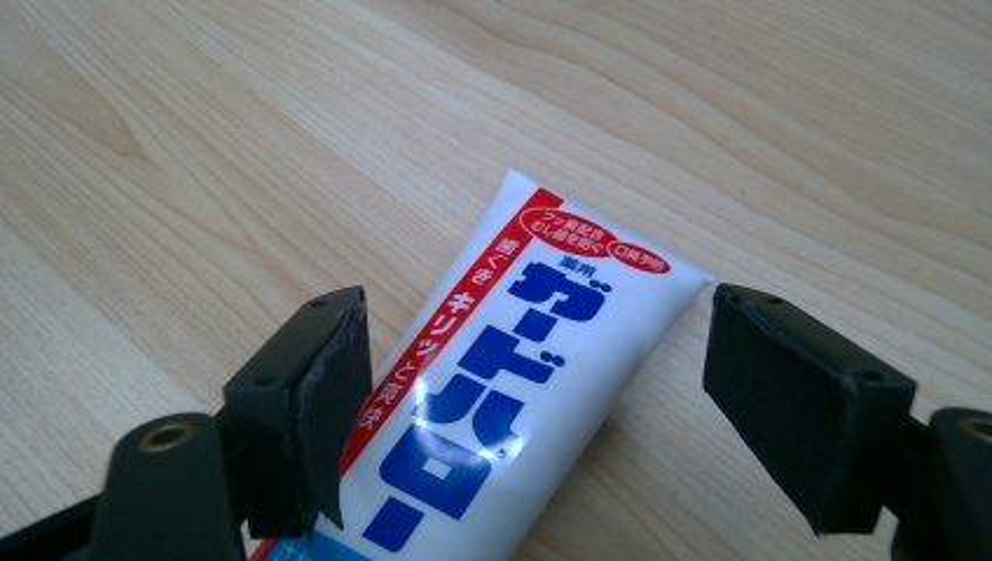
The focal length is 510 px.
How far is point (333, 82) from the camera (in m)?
0.168
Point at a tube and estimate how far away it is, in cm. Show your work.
Location: (515, 386)
Endpoints: (399, 344), (576, 459)
Apparent span = √((576 - 399)² + (459 - 344)²) = 211 px
True span ≈ 4.5 cm
Depth = focal length · true span / apparent span = 510 · 4.5 / 211 = 10.9 cm
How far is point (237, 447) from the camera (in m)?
0.062
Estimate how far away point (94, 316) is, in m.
0.137
